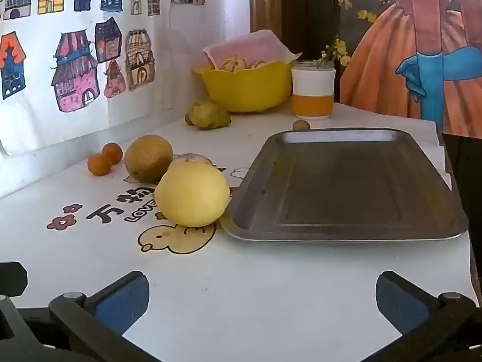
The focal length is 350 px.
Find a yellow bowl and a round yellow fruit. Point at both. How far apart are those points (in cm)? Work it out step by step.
Yellow bowl: pixel (254, 90), depth: about 64.0 cm
Round yellow fruit: pixel (191, 193), depth: about 27.8 cm
Offset in the image plane: about 19.5 cm
Depth offset = 64.0 - 27.8 = 36.2 cm
Distance = sqrt(offset in the image plane^2 + depth offset^2) = sqrt(19.5^2 + 36.2^2) = 41.1 cm
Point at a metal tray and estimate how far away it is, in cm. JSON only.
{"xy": [322, 185], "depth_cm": 37.4}
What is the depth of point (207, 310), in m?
0.209
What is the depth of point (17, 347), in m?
0.054
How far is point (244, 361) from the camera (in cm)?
17.2
